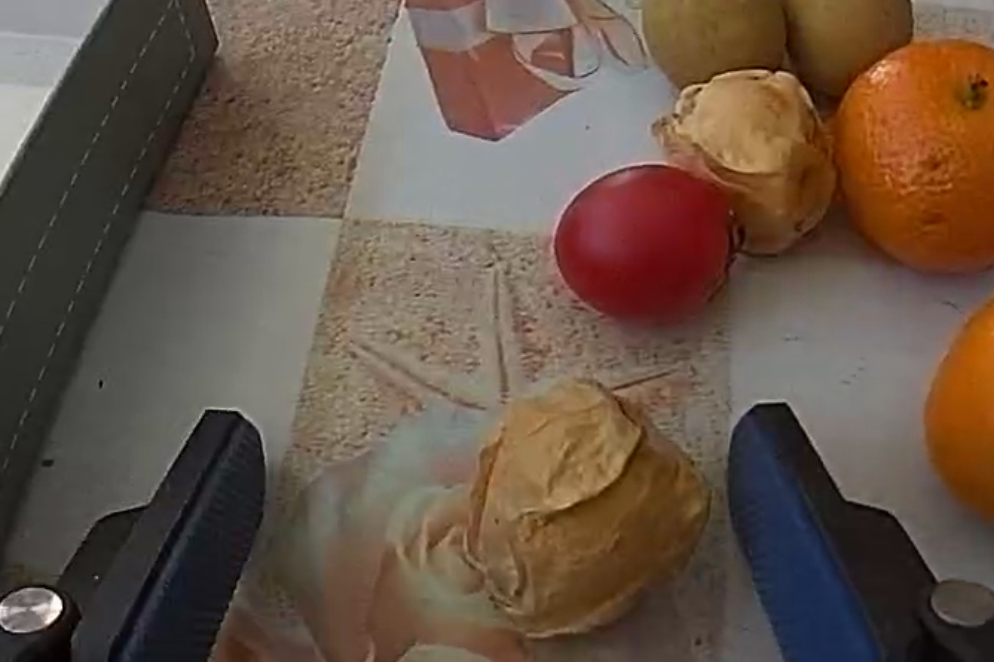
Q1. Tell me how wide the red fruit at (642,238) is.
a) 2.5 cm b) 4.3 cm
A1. a)

